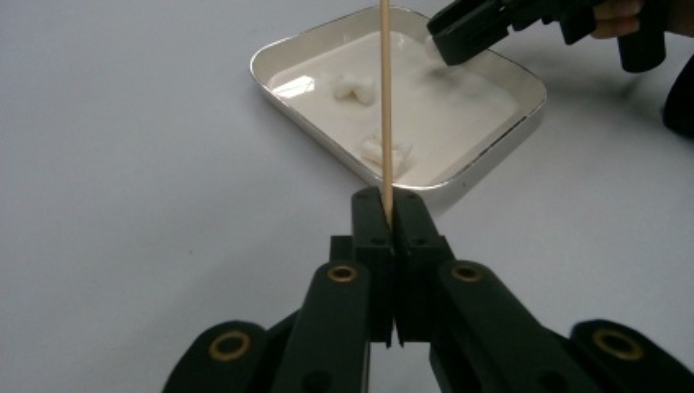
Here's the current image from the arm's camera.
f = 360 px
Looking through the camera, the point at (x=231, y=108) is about twenty-two centimetres away.
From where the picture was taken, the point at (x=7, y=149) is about nineteen centimetres away.
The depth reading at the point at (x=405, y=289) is eight centimetres.
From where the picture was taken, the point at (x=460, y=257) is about seventeen centimetres away.
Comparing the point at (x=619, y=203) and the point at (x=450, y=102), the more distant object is the point at (x=450, y=102).
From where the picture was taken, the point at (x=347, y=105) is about twenty-three centimetres away.
